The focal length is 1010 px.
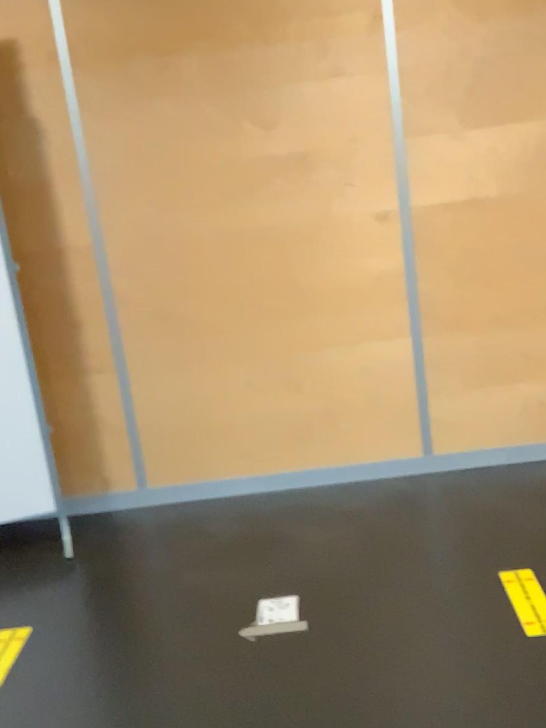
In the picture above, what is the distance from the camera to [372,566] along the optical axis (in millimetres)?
3277

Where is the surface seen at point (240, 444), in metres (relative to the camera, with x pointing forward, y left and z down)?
(4.06, 0.13, 0.32)

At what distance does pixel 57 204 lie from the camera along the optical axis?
3850mm

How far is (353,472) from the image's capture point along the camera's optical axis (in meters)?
4.03

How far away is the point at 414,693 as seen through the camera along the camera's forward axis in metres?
2.50

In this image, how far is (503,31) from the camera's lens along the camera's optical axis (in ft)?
11.9

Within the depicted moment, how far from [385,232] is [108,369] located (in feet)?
3.95

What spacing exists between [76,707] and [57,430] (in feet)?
5.17

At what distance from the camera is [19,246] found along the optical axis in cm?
380

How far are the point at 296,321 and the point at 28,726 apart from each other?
1859 millimetres

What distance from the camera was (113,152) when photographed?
380 cm

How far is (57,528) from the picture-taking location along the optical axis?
152 inches

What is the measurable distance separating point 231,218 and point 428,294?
0.81 m

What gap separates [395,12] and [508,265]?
1.01m

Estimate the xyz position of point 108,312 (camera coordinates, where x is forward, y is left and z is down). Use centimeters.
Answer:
(395, 63, -20)

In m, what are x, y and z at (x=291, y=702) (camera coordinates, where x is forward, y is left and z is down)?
(2.54, -0.05, 0.87)

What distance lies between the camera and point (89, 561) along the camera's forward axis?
3.63m
